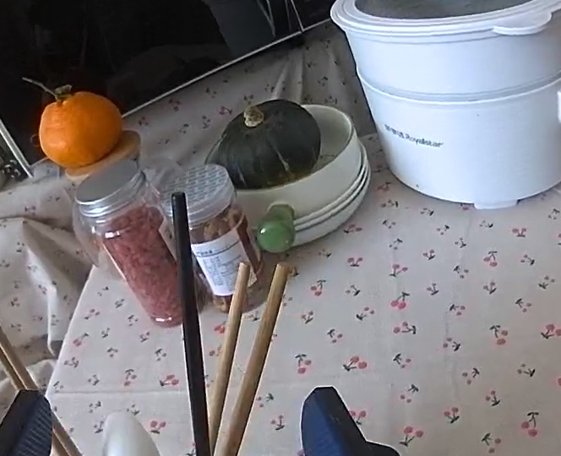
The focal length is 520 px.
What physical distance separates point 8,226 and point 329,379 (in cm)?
43.8

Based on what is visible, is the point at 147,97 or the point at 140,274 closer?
the point at 140,274

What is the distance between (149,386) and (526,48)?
40.0 centimetres

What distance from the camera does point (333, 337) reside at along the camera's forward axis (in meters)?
0.395

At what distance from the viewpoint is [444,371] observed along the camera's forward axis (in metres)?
0.341

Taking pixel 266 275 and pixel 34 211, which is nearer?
pixel 266 275

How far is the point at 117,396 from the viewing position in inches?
15.91

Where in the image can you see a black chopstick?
[189,340]

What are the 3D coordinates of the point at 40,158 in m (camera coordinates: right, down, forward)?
(-0.274, -0.084, 0.552)

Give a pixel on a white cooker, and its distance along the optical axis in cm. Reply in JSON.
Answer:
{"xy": [464, 95], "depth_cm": 38.0}

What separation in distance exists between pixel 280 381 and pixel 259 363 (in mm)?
206

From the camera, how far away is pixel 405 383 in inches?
13.55

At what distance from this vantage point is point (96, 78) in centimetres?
54.4

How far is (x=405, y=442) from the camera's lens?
30.9 centimetres

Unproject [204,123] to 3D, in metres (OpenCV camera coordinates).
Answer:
(-0.093, -0.132, 0.646)

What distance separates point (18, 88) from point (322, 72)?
39.1 cm

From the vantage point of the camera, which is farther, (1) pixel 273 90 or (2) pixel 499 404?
(1) pixel 273 90

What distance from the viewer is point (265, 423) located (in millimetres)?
350

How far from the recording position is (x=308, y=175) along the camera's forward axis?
43.7 centimetres
